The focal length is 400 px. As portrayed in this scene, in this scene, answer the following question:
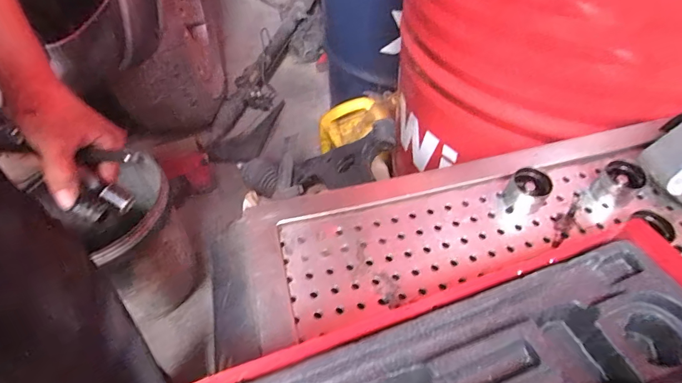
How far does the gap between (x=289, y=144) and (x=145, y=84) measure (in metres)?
0.417

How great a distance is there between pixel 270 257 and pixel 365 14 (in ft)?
2.816

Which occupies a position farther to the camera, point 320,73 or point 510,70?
point 320,73

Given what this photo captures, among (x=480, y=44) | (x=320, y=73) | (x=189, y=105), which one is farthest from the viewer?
(x=320, y=73)

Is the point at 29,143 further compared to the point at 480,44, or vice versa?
the point at 480,44

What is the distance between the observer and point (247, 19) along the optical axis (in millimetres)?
2098

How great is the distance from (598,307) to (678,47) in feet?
1.168

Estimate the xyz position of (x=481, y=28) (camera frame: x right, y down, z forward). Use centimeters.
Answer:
(16.5, -19.2, 47.0)

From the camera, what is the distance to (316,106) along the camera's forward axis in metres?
1.480

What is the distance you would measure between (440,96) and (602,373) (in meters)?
0.404

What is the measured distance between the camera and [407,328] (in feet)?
0.787

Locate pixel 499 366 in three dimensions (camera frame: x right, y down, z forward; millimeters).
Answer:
(92, 102, 233)

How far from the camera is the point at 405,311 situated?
11.39 inches

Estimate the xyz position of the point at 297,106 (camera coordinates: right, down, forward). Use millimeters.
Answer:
(-161, -315, 1476)

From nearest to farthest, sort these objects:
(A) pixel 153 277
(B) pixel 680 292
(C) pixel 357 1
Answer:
(B) pixel 680 292 → (A) pixel 153 277 → (C) pixel 357 1

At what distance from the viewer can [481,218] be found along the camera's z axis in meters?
0.338

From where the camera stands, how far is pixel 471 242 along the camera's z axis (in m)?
0.325

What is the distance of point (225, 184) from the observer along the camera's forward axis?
1267mm

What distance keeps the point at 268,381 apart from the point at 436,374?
0.305 feet

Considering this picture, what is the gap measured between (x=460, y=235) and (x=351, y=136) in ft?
2.399

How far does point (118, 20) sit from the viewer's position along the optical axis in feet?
2.692

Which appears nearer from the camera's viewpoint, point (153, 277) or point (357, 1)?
point (153, 277)

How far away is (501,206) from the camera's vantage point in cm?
34.3
